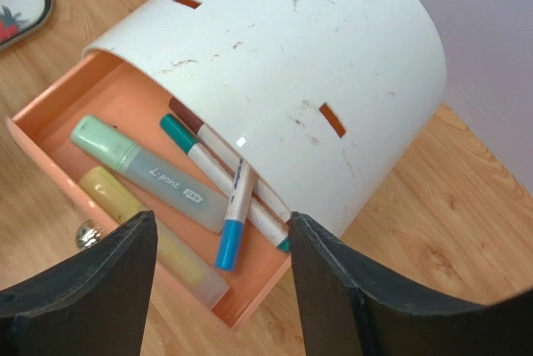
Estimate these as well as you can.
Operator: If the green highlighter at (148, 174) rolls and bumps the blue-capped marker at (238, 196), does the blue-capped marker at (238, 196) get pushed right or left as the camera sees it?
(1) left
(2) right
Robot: 2
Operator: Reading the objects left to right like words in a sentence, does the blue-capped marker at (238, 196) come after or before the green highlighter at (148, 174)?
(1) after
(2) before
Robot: 1
